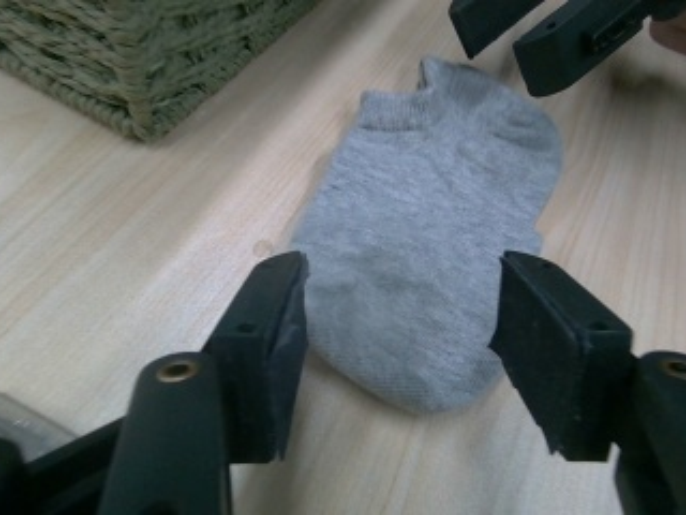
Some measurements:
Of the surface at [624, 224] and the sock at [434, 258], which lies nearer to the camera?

The sock at [434, 258].

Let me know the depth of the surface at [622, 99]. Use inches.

9.0 inches.

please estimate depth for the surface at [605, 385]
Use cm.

6.9 centimeters.

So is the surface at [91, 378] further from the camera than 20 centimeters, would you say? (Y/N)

N.

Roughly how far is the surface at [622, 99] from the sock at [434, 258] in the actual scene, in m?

0.159 meters.

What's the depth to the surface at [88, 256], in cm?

13.2 centimeters.

